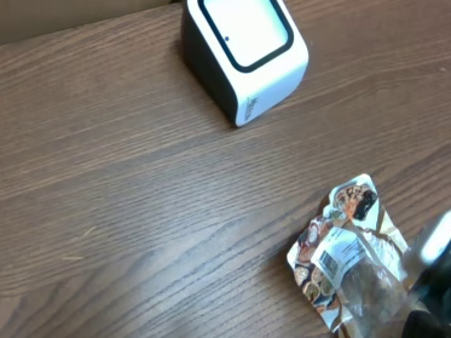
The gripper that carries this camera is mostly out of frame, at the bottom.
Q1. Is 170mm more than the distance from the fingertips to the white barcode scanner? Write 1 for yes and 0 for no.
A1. 0

